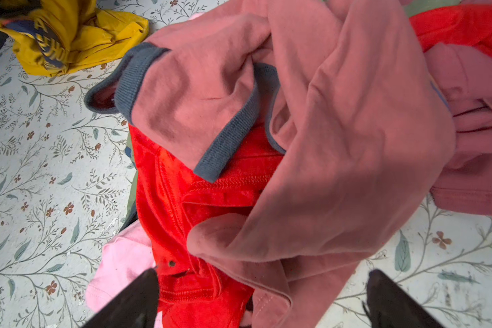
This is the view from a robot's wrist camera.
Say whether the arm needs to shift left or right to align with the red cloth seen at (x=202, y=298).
left
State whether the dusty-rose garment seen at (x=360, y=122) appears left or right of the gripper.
right
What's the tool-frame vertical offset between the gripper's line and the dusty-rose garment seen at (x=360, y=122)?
up: 35 mm
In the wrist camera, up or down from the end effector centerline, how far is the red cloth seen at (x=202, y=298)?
down: 90 mm
